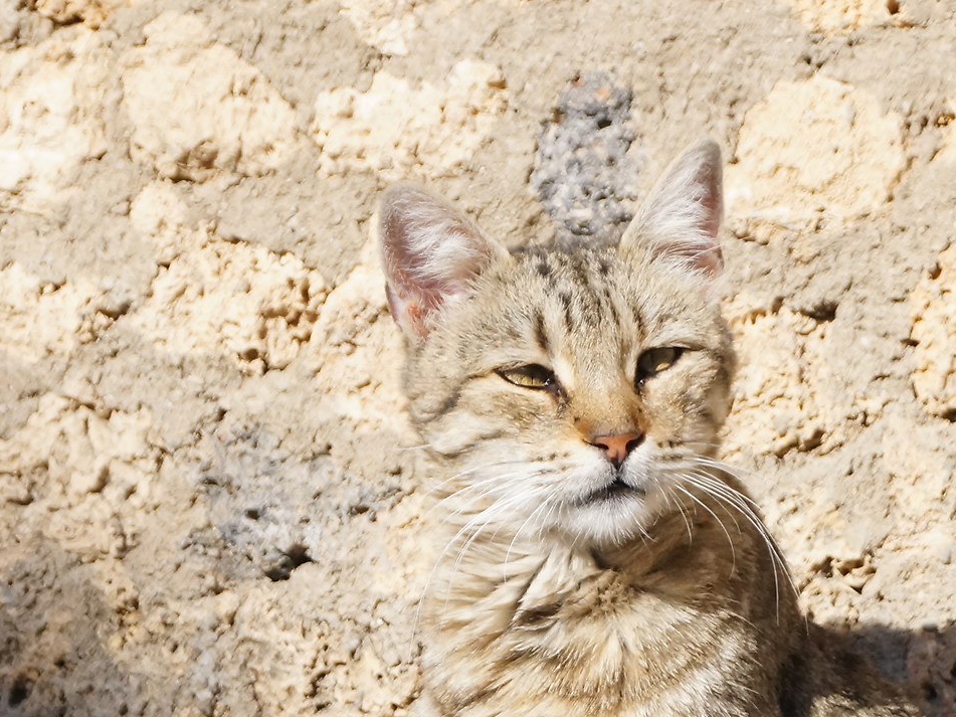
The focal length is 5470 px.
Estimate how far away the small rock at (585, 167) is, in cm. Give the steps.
Opposite edges: (596, 70), (577, 240)
Physical size ≈ 6.5 cm
Size in the image = √((596 - 577)² + (240 - 70)²) = 171 px
Depth = focal length · physical size / size in the image = 5470 · 6.5 / 171 = 207.9 cm
